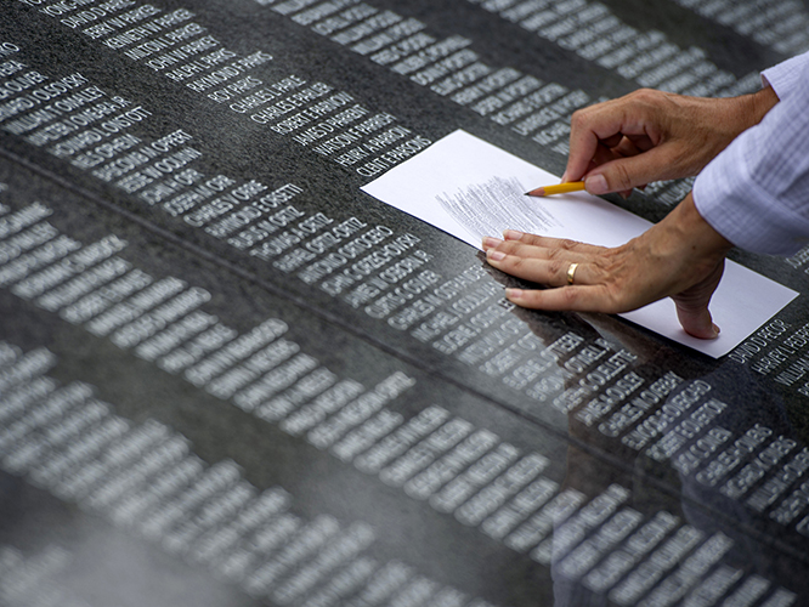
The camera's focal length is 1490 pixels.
**Question:** Report the depth value at the white paper sheet.
a. 110 centimetres b. 51 centimetres
**Answer:** a

**Question:** Find the distance between the yellow pencil and the camera.
a. 329 centimetres b. 112 centimetres c. 192 centimetres
**Answer:** b

**Question:** How long is the white paper sheet physically?
a. 11 centimetres b. 6 centimetres c. 29 centimetres d. 18 centimetres
**Answer:** c

